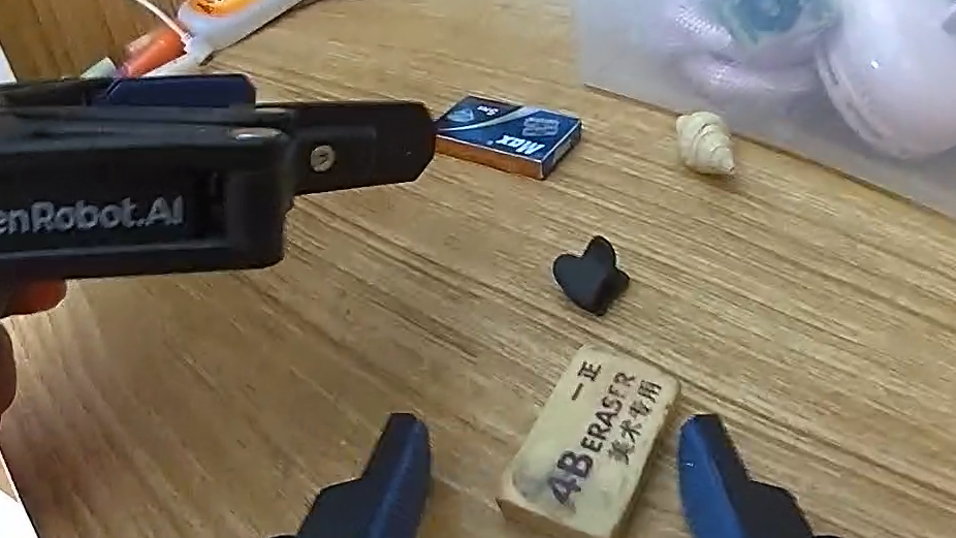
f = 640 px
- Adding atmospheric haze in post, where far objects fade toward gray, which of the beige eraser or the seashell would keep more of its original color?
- the beige eraser
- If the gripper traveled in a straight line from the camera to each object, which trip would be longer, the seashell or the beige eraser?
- the seashell
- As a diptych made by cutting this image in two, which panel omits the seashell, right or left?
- left
